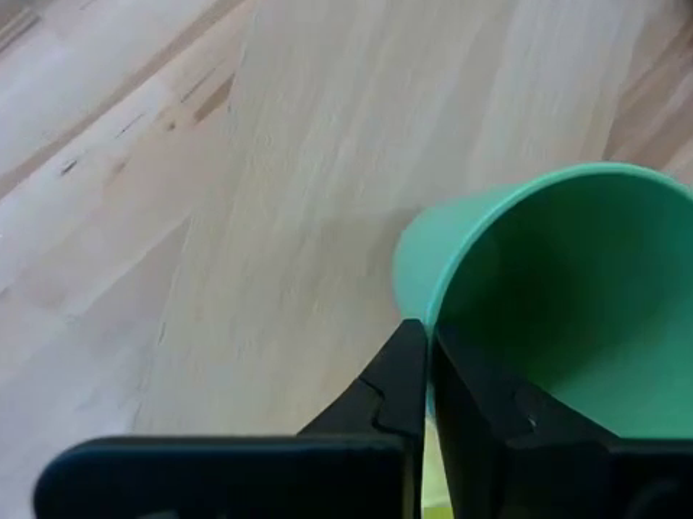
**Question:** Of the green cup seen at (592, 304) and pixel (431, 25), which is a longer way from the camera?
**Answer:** pixel (431, 25)

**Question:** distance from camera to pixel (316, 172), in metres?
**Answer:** around 0.223 metres

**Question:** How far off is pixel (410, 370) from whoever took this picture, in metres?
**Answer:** around 0.077 metres

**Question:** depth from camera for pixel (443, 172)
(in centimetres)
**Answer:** around 23.0 centimetres

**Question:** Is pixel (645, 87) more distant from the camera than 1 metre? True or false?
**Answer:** false

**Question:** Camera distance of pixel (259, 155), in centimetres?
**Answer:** around 22.1 centimetres

